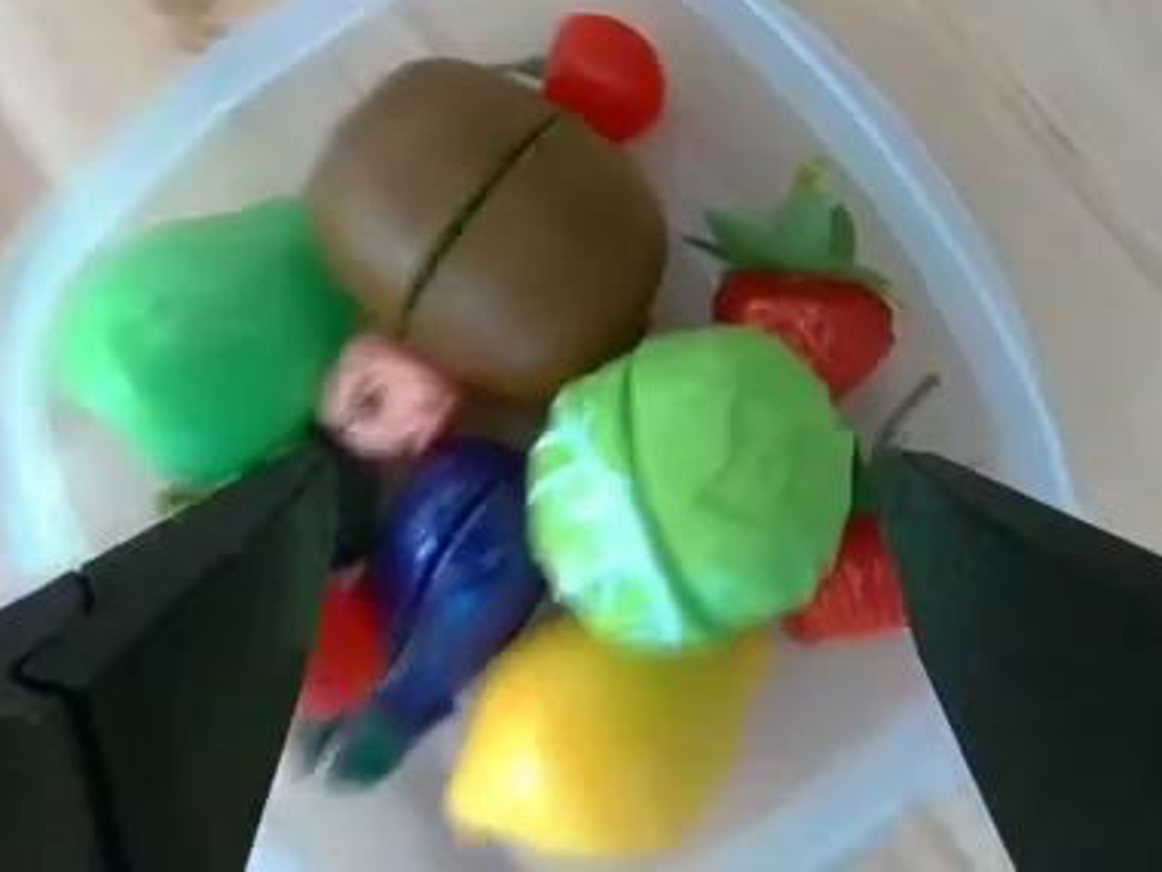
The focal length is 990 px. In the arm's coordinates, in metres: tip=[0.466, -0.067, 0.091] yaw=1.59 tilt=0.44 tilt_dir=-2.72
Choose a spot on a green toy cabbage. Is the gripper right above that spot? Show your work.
Green toy cabbage: at (695, 448)
Where the gripper would land: (656, 477)
Gap right in the image ~ 0.005 m
Gap up in the image ~ 0.004 m
Image right, in the arm's axes = (cos(yaw), sin(yaw)) = (cos(1.59), sin(1.59)) = (-0.019, 1.000)
Image up, in the arm's axes = (-sin(yaw), cos(yaw)) = (-1.000, -0.019)
Move = gap right * image right + gap up * image up = 0.005 * (-0.019, 1.000) + 0.004 * (-1.000, -0.019) = (-0.004, 0.005) m
Goal = tip + move = (0.466, -0.067) + (-0.004, 0.005) = (0.462, -0.062) m
Distance to move = sqrt((-0.004)**2 + 0.005**2) = 0.006 m
Lined up (within 0.02 m)? 0.006 < 0.02, so yes
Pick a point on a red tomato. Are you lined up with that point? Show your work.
Red tomato: at (606, 74)
Where the gripper would land: (656, 477)
Gap right in the image ~ -0.012 m
Gap up in the image ~ 0.069 m
Image right, in the arm's axes = (cos(yaw), sin(yaw)) = (cos(1.59), sin(1.59)) = (-0.019, 1.000)
Image up, in the arm's axes = (-sin(yaw), cos(yaw)) = (-1.000, -0.019)
Move = gap right * image right + gap up * image up = -0.012 * (-0.019, 1.000) + 0.069 * (-1.000, -0.019) = (-0.069, -0.013) m
Goal = tip + move = (0.466, -0.067) + (-0.069, -0.013) = (0.397, -0.080) m
Distance to move = sqrt((-0.069)**2 + (-0.013)**2) = 0.070 m
Lined up (within 0.02 m)? 0.070 >= 0.02, so no
